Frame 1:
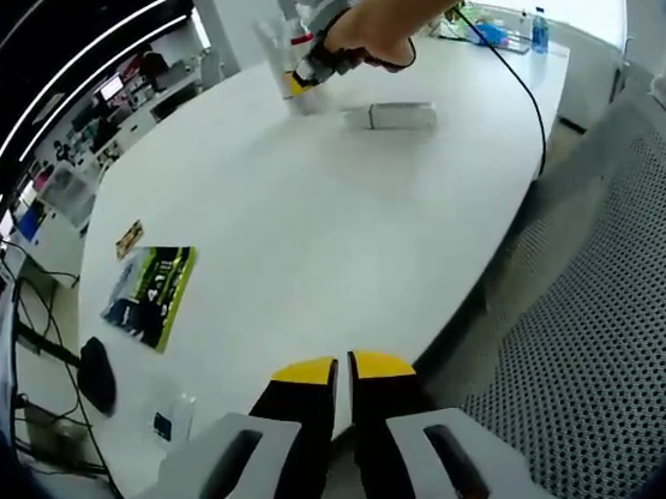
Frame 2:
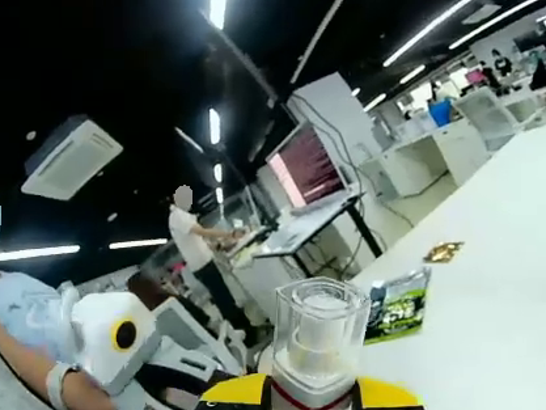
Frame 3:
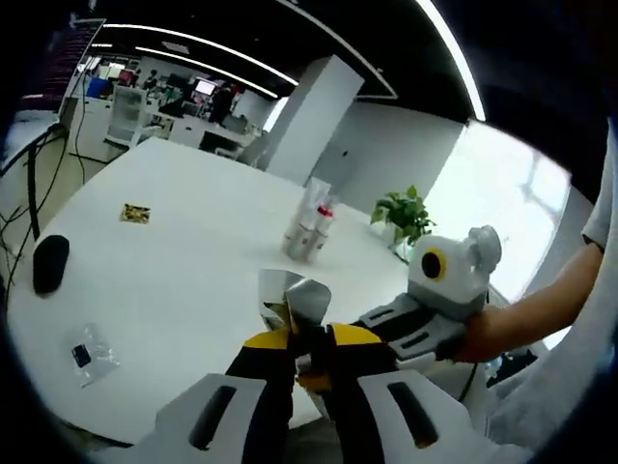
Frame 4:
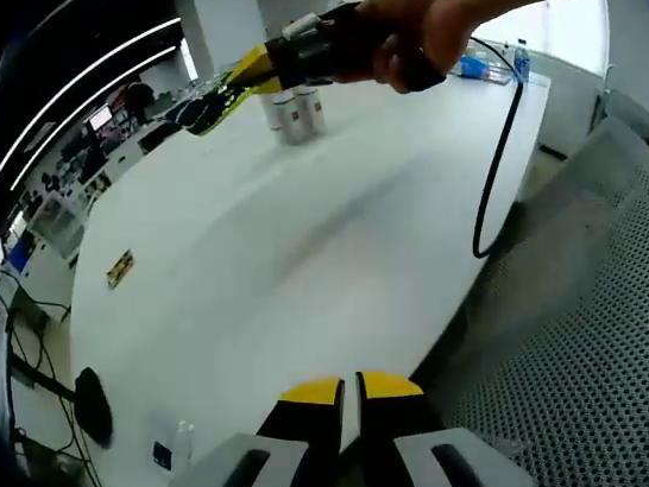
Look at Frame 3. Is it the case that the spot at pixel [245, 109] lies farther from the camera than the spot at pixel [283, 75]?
Yes

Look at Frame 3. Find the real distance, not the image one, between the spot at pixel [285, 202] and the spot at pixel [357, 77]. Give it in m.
3.054 m

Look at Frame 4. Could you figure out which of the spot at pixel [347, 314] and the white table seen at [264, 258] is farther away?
The white table seen at [264, 258]

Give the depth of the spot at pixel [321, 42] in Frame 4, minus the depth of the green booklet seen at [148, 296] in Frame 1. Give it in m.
-0.067 m

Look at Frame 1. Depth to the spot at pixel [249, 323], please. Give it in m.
0.186 m

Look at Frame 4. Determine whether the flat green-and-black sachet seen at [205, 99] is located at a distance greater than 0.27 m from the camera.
No

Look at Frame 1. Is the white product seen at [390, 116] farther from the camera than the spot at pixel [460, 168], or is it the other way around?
The white product seen at [390, 116]

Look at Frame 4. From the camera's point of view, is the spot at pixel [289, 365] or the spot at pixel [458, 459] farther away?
The spot at pixel [289, 365]

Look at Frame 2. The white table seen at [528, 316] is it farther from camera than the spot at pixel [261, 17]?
No

